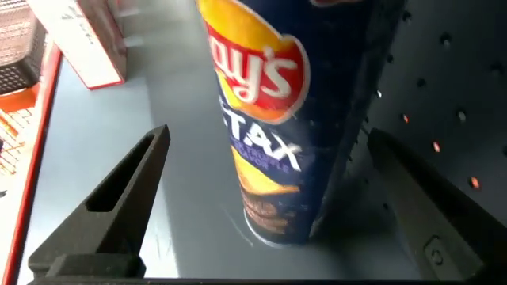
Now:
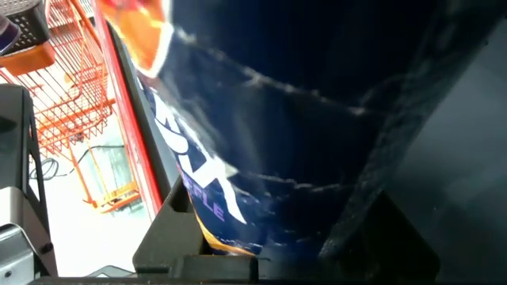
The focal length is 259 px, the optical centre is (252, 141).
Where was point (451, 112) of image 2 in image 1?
hidden
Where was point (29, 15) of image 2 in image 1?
[19, 65]
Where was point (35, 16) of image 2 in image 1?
[25, 65]
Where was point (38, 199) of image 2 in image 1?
out of view
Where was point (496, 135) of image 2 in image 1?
[331, 265]
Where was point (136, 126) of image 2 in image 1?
[24, 209]
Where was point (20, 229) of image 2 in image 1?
out of view
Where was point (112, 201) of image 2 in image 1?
hidden
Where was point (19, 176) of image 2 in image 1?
out of view
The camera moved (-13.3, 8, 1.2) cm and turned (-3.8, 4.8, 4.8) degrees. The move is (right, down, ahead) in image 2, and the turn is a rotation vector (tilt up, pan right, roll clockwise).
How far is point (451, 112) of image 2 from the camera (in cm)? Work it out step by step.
Match in image 1: hidden, so can't triangulate
Estimated depth ≈ 20.7 cm
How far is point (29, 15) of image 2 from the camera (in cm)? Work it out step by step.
Match in image 1: (19, 65)
Lens distortion: small
Without the rotation = (19, 65) rotated by (3.8, -4.8, -4.8) degrees = (-36, 61)
Shift in x = -36 - 29 = -65 px
Pixels from centre = -36 - 252 = -288 px
Depth = (focal length · move right - pixels from centre · move ahead) / shift = (259 · (-13.3) - (-288) · 1.2) / (-65) = (-3444.7 - (-345.6)) / (-65) = -3099.1 / (-65) = 47.7 cm
